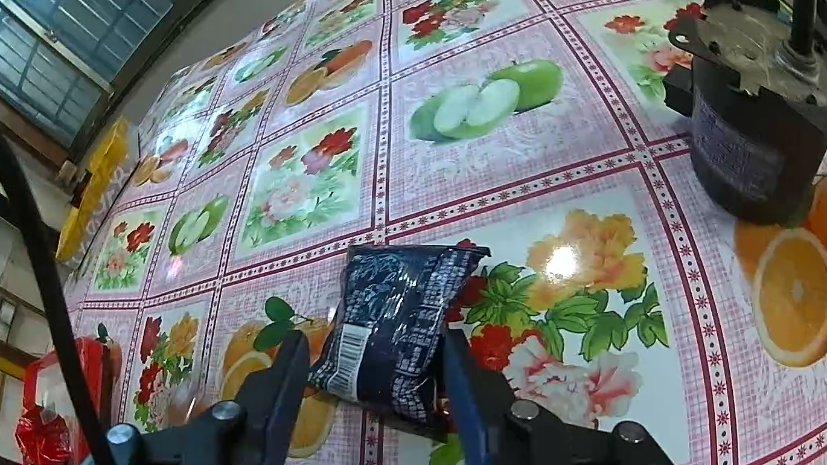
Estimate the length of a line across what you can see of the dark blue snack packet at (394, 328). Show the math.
Real span ≈ 6.2 cm
Edges: (370, 409), (419, 245)
Span in the image = √((419 − 370)² + (409 − 245)²) = 171 px
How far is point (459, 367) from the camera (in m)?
0.095
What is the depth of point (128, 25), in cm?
118.3
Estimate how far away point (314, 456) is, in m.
0.138
